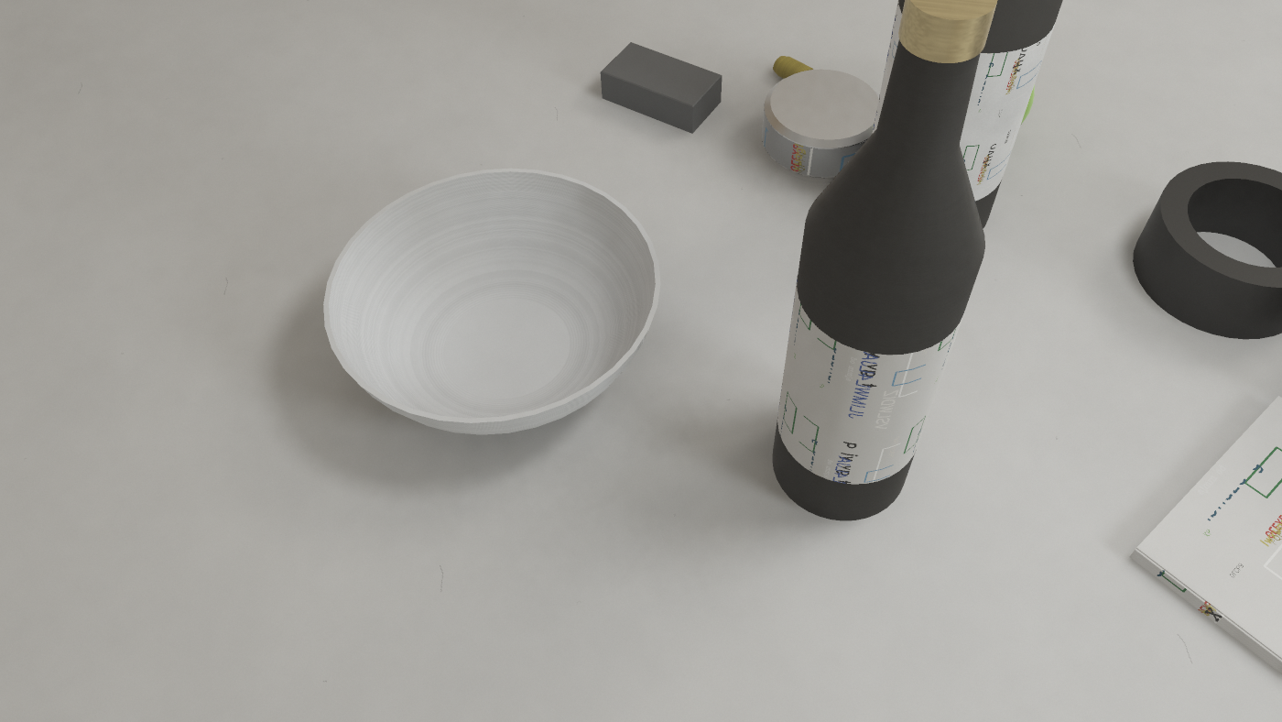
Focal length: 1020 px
Query: What's the range from the camera to pixel [794, 59] in inches?
Result: about 31.0 inches
Query: What distance separates the block @ [661, 87] from the can @ [818, 121] in inches?
Result: about 4.7 inches
Query: How far away does the bottle @ [885, 278] sit from the point where this was shot in inches?
Result: about 16.2 inches
Query: How far does the camera sit from the block @ [661, 87] in inches?
Result: about 29.6 inches
Query: Tell me the distance between the camera and the can @ [818, 121]. I need it in inches.
Result: about 28.0 inches
Query: Need to know the nearer one: pixel [713, 75] or pixel [668, 363].
Result: pixel [668, 363]
Query: Determine whether pixel [353, 251] is located at a distance greater than 50 inches from the camera. (yes/no)
Result: no
